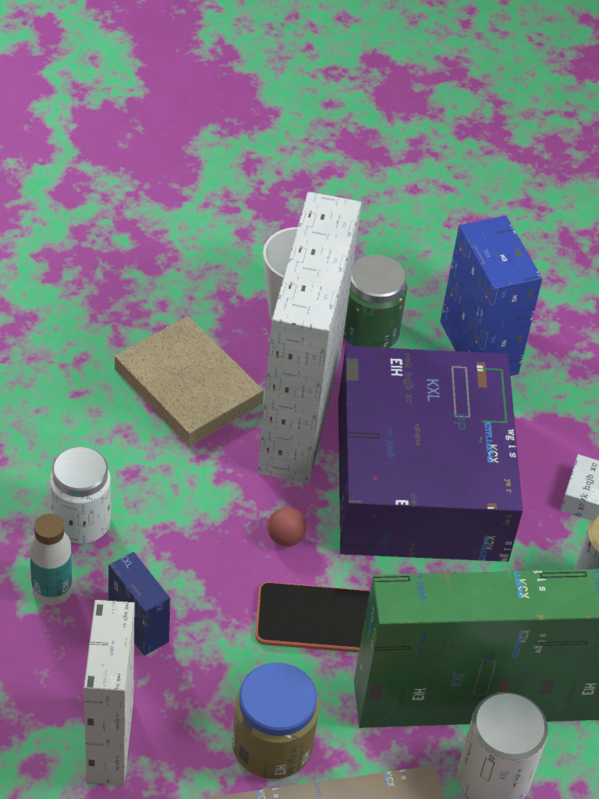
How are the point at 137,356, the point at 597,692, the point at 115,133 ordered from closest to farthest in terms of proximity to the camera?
the point at 597,692 → the point at 137,356 → the point at 115,133

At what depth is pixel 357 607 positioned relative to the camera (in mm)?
2014

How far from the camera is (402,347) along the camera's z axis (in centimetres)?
226.5

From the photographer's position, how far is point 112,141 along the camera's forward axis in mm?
2457

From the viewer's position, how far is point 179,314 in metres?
2.274

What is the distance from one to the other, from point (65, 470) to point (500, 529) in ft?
1.533

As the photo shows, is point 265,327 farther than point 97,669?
Yes

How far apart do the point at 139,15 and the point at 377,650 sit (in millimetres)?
1157

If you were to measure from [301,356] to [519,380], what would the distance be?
0.385m

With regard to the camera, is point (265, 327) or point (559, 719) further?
point (265, 327)

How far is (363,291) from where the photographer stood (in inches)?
85.90

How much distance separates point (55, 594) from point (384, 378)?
43.5 cm

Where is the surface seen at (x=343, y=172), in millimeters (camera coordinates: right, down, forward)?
(57, -294, 2451)

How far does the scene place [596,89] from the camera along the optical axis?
8.509 ft

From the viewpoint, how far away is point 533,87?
258.6 centimetres

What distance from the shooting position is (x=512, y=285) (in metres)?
2.114

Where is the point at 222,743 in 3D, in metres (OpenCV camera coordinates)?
(-0.078, 0.347, 1.907)
